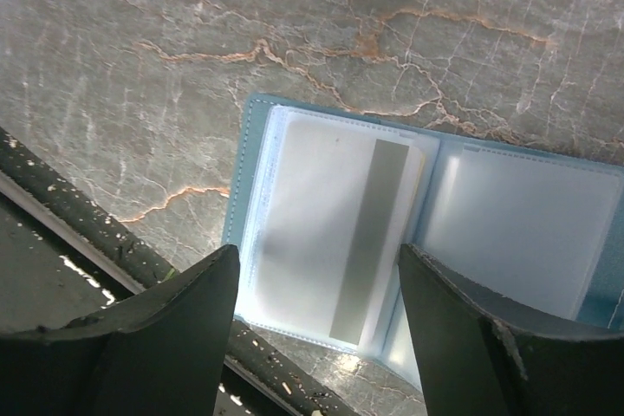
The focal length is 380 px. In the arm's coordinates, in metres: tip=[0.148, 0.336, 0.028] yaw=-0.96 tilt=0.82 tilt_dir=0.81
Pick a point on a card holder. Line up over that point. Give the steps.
Card holder: pixel (355, 184)
Going straight down, the gripper lands at: (325, 246)
Offset right in the picture ~ 0.013 m
Offset up in the picture ~ 0.027 m
Picture right, in the arm's axes = (cos(yaw), sin(yaw)) = (cos(-0.96), sin(-0.96)) = (0.574, -0.819)
Picture up, in the arm's axes = (-sin(yaw), cos(yaw)) = (0.819, 0.574)
Move = offset right * picture right + offset up * picture up = 0.013 * (0.574, -0.819) + 0.027 * (0.819, 0.574) = (0.030, 0.005) m
Goal = tip + move = (0.148, 0.336) + (0.030, 0.005) = (0.178, 0.341) m
Length of the move = sqrt(0.030**2 + 0.005**2) = 0.030 m
Already lined up (within 0.02 m)? 0.030 >= 0.02, so no
